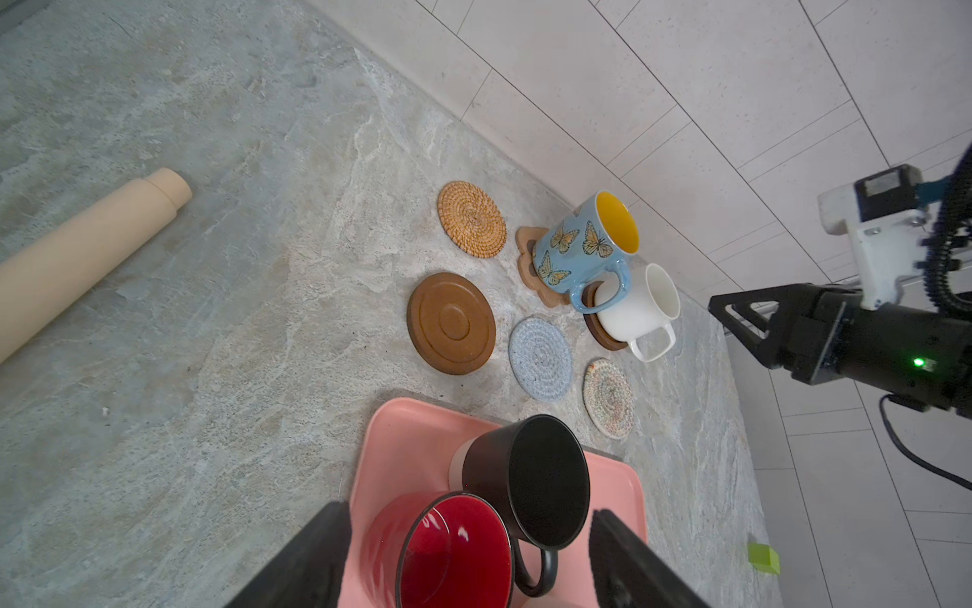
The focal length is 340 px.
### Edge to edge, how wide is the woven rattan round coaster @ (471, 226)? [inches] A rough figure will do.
4

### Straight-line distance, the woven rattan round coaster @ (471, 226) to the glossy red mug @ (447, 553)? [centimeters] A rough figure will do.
34

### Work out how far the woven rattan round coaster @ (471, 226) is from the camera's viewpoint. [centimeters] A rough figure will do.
45

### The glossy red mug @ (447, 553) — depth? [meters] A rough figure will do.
0.29

